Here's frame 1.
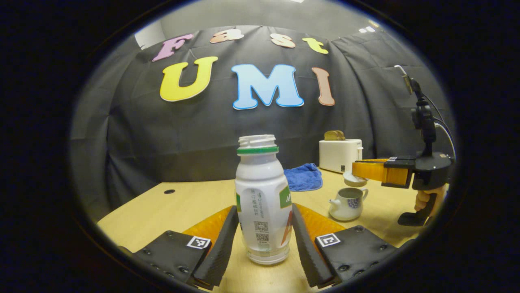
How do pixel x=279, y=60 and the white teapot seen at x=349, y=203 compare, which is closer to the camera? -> The white teapot seen at x=349, y=203.
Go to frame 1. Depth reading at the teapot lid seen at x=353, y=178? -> 186 mm.
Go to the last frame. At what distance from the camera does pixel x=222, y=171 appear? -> 592 mm.
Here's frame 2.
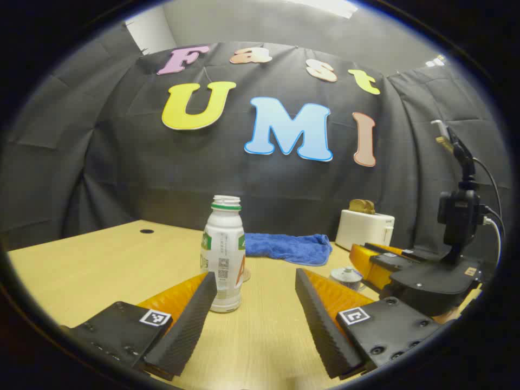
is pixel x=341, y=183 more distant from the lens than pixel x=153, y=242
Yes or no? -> Yes.
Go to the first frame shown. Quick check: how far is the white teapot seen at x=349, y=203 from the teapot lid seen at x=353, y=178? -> 59 mm.
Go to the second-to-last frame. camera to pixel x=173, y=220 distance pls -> 242 mm.
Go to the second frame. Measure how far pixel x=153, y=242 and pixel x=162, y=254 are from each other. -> 106 mm.
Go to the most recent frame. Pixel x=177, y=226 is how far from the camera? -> 655 mm.
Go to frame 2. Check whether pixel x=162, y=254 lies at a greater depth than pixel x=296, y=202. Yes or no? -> No.
